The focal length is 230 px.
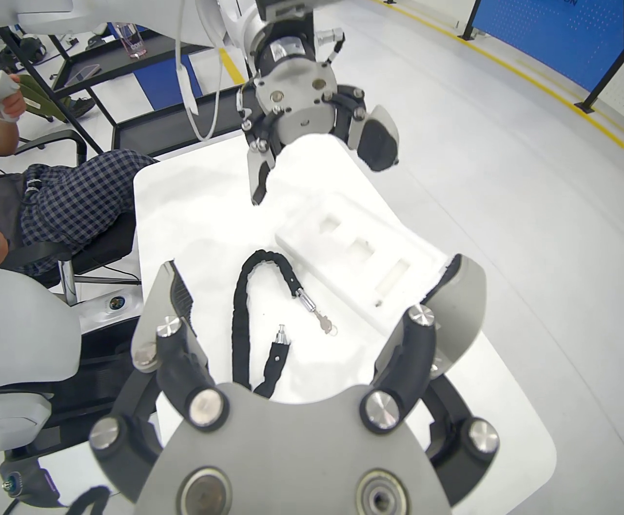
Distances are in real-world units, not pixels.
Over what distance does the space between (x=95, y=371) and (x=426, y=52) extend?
138.01 inches

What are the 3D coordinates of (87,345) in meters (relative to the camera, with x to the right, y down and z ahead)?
(-0.692, 0.300, 0.704)

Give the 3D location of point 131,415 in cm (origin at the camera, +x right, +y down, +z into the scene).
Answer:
(-5.2, 5.0, 6.7)

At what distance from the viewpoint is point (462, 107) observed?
1804 millimetres

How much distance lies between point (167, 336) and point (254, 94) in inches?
8.67

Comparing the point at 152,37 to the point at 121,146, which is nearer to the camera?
the point at 152,37

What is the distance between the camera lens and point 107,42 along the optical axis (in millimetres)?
880

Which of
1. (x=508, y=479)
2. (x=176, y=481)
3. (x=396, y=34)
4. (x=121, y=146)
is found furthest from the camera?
(x=396, y=34)

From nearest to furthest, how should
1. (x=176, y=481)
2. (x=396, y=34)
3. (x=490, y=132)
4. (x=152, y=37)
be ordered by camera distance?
(x=176, y=481) → (x=152, y=37) → (x=490, y=132) → (x=396, y=34)

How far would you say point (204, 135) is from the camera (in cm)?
103.8

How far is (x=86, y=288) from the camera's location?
3.475 feet

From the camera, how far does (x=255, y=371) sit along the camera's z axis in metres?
0.422

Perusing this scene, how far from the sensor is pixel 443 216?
1.305 m

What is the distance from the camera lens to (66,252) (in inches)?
23.97

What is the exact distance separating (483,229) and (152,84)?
2341mm

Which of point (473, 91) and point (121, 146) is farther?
point (473, 91)

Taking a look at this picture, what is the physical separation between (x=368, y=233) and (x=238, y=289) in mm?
297

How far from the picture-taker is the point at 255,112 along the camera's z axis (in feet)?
0.689

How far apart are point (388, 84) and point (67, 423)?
9.060 feet

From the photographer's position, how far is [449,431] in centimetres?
7.1

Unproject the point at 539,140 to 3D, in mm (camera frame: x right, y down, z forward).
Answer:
(1764, -829, 1598)

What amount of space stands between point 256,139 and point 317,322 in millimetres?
352

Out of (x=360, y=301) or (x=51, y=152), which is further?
(x=51, y=152)
